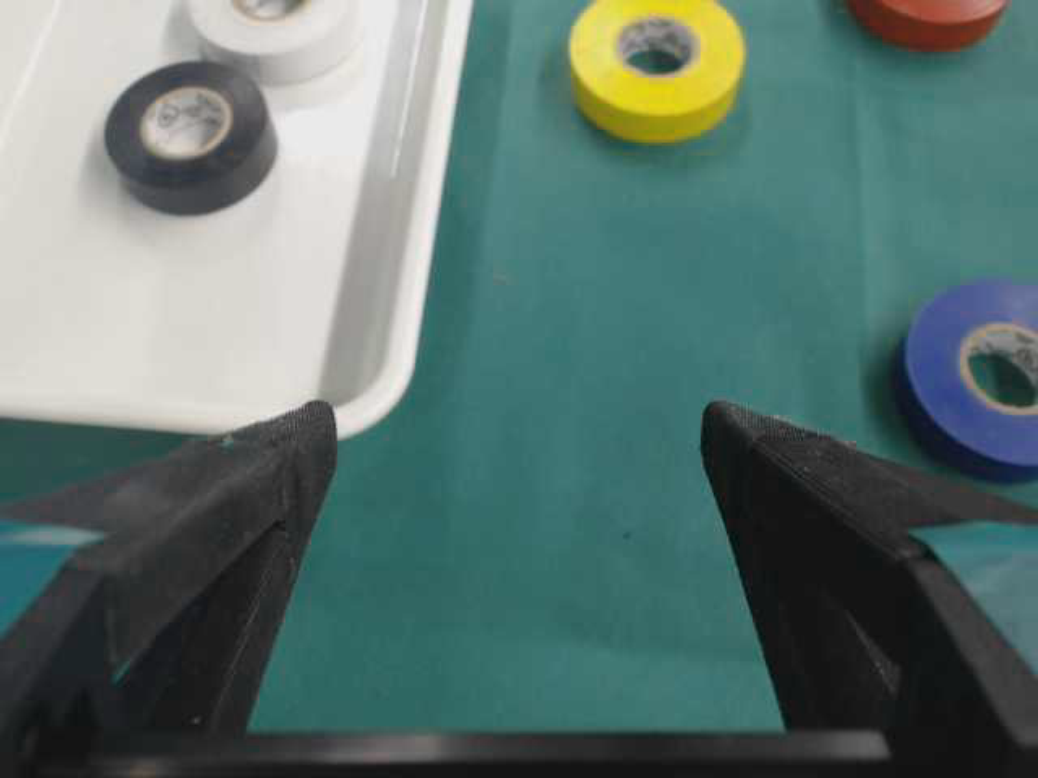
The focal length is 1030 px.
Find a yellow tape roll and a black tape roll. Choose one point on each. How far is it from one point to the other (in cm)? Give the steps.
Yellow tape roll: at (657, 64), depth ≈ 45.8 cm
Black tape roll: at (188, 133), depth ≈ 43.7 cm
Gap in the image plane ≈ 20.5 cm
Depth gap = 45.8 - 43.7 = 2.1 cm
Straight-line distance = sqrt(gap in the image plane^2 + depth gap^2) = sqrt(20.5^2 + 2.1^2) = 20.6 cm
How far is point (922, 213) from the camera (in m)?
0.424
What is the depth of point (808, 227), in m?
0.422
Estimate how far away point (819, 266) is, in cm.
41.4
